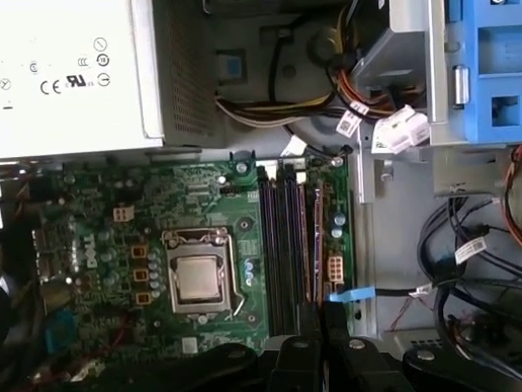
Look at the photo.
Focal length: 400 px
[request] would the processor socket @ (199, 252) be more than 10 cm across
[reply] No.
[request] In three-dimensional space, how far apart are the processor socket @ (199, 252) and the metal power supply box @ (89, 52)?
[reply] Approximately 18 cm.
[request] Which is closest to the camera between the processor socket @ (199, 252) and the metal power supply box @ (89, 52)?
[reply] Closer: the metal power supply box
